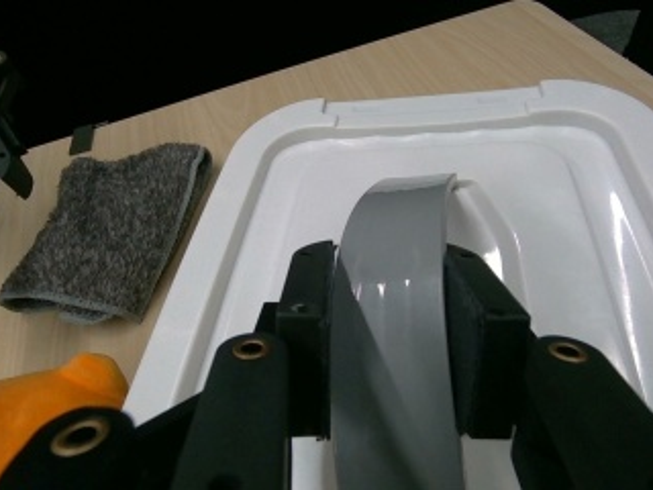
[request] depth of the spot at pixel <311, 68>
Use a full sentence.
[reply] The camera's distance to the spot at pixel <311, 68> comes out to 47.9 cm.
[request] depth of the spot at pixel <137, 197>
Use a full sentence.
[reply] The camera's distance to the spot at pixel <137, 197> comes out to 33.3 cm.
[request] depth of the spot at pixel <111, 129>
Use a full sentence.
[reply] The camera's distance to the spot at pixel <111, 129> comes out to 46.7 cm.
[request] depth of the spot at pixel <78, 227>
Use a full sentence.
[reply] The camera's distance to the spot at pixel <78, 227> comes out to 31.3 cm.
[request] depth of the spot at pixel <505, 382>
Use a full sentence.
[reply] The camera's distance to the spot at pixel <505, 382> comes out to 6.8 cm.
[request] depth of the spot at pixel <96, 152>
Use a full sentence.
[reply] The camera's distance to the spot at pixel <96, 152> comes out to 44.6 cm.
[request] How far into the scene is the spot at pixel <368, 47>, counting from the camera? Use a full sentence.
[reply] Seen from the camera, the spot at pixel <368, 47> lies at a depth of 48.8 cm.
